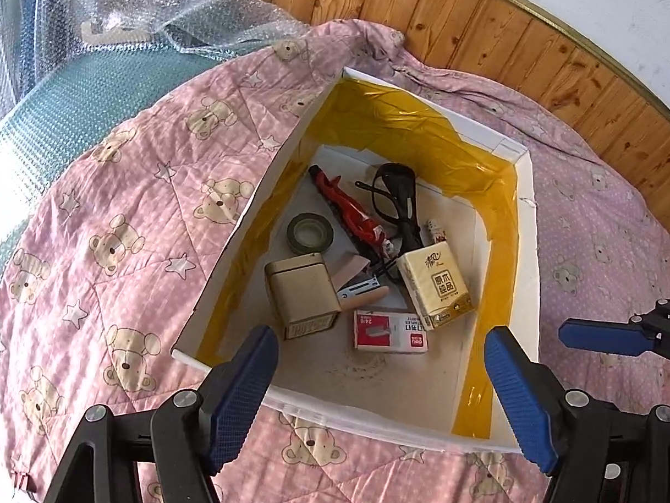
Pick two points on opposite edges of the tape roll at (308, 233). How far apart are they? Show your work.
True size ≈ 4.7 cm
Opposite edges: (286, 235), (332, 230)
Apparent size = √((332 - 286)² + (235 - 230)²) = 46 px
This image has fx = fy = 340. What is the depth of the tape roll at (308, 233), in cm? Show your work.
Distance = focal length · true size / apparent size = 340 · 4.7 / 46 = 34.7 cm
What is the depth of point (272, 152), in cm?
37.1
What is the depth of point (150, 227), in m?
0.290
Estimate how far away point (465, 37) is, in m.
0.499
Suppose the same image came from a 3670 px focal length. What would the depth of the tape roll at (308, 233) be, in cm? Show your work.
Distance = focal length · true size / apparent size = 3670 · 4.7 / 46 = 375.0 cm
